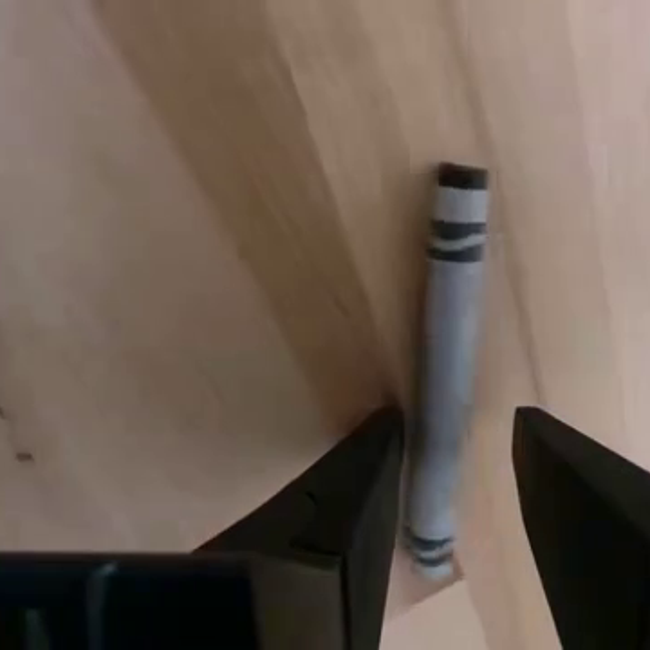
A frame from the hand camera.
Centering the tool tip on the grey crayon seen at (446, 343) calls for a sideways translation of 0.4 cm to the left.
